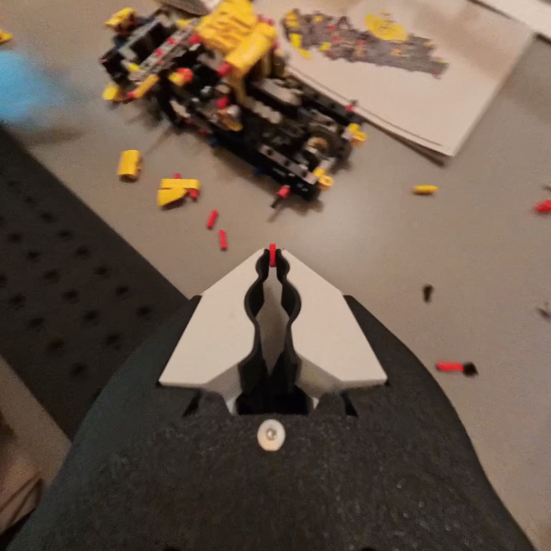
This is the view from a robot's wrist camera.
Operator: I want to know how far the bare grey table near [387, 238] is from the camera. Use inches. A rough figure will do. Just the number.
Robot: 7
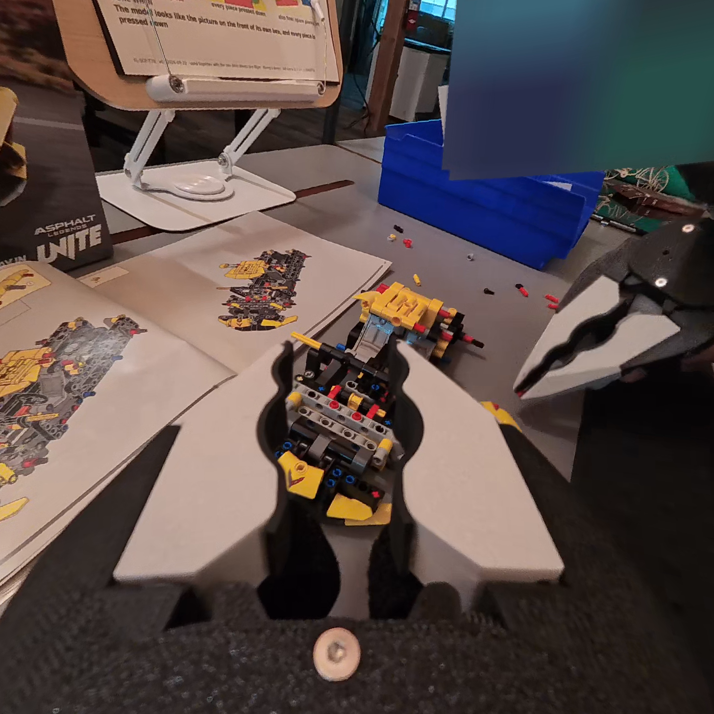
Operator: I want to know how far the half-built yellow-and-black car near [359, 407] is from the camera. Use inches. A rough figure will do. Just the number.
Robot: 10
